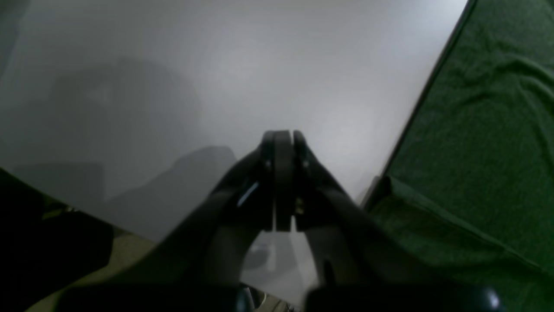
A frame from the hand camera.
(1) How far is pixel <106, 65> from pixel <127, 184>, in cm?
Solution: 7.7 centimetres
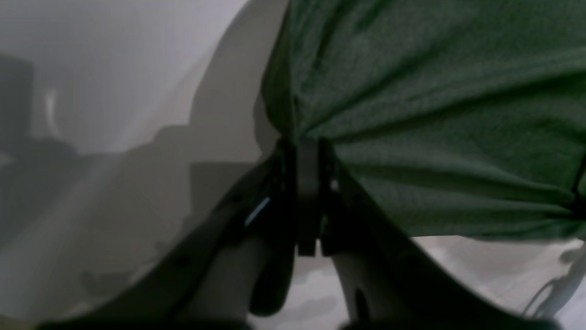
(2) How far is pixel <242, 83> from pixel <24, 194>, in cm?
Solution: 11.6 centimetres
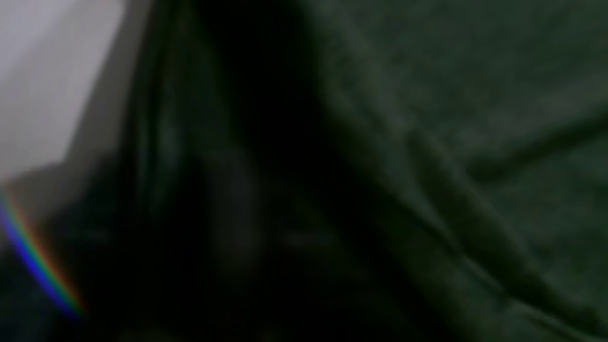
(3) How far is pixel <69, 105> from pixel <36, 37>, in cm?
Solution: 1.3 centimetres
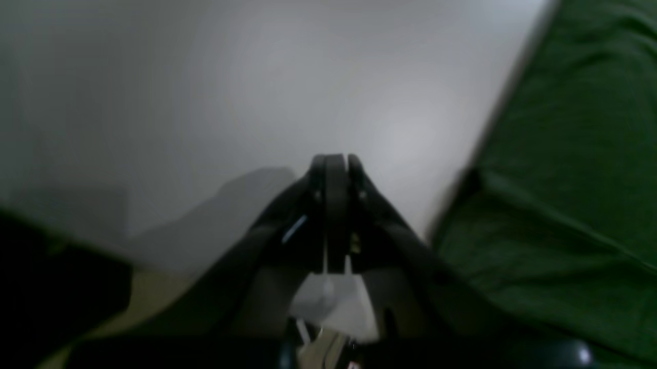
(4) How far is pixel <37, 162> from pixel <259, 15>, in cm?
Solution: 12.4 centimetres
